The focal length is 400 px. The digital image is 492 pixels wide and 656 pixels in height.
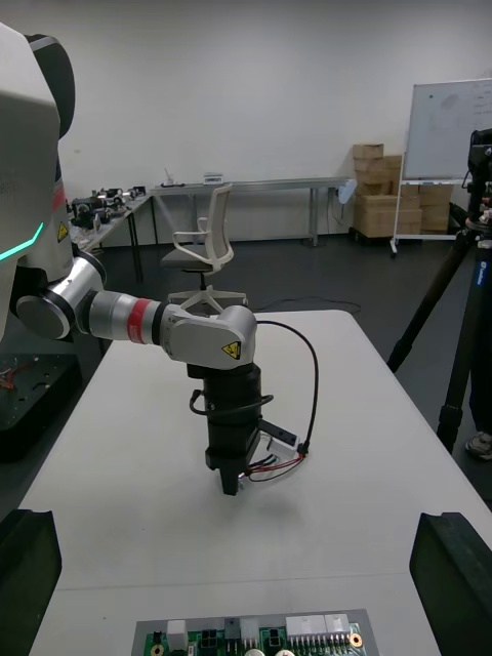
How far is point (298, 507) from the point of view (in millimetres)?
616

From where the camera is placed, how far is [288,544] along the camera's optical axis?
1.841 ft

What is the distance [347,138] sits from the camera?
16.090 feet

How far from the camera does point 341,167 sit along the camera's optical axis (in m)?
5.041

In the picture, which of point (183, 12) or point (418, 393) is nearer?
point (418, 393)

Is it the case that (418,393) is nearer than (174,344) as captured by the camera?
No

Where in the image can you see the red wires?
(275,467)

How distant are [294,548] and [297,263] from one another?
4.151 m

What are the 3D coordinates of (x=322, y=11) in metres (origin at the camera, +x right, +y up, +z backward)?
(0.896, 3.472, -4.353)

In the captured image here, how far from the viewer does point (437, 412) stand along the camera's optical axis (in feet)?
6.755

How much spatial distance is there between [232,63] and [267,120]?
2.341 feet

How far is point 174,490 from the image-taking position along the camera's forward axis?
661 millimetres

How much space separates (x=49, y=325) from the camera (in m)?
0.508

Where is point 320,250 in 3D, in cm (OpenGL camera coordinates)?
(99.9, 98.3, -504.4)

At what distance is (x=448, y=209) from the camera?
478.2 centimetres

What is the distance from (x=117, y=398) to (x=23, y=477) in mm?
1178

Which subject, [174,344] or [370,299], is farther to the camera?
[370,299]

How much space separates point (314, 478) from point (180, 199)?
4.844 metres
